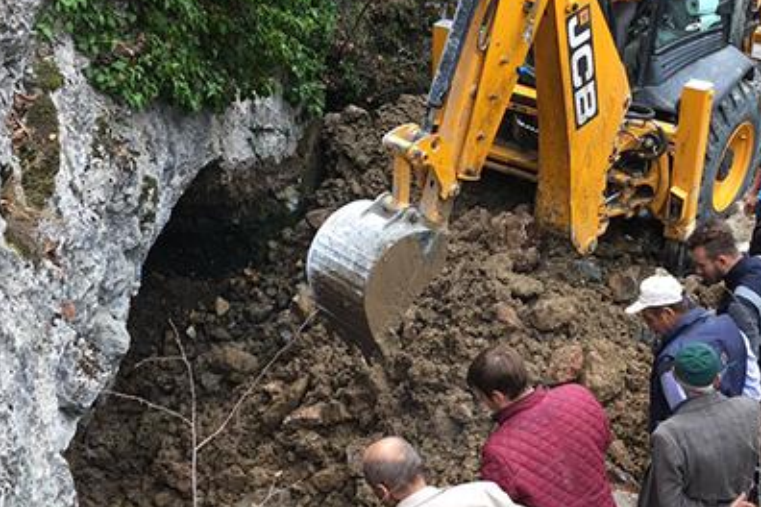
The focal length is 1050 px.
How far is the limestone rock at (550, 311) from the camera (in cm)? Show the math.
Edge pixels: (527, 313), (578, 313)
True span ≈ 29.7 cm
Span in the image = 578 - 527 = 51 px
Depth = focal length * true span / span in the image = 1050 * 29.7 / 51 = 611.5 cm
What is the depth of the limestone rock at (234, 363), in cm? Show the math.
Edge pixels: (209, 360), (258, 360)
True span ≈ 30.2 cm
Span in the image = 258 - 209 = 49 px
Depth = focal length * true span / span in the image = 1050 * 30.2 / 49 = 647.1 cm
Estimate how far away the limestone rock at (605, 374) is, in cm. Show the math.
Edge pixels: (606, 339), (606, 402)
True span ≈ 36.0 cm
Span in the image = 402 - 339 = 63 px
Depth = focal length * true span / span in the image = 1050 * 36.0 / 63 = 600.0 cm
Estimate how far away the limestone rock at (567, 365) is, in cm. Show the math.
Edge pixels: (568, 341), (568, 382)
True span ≈ 22.7 cm
Span in the image = 382 - 341 = 41 px
Depth = focal length * true span / span in the image = 1050 * 22.7 / 41 = 581.3 cm
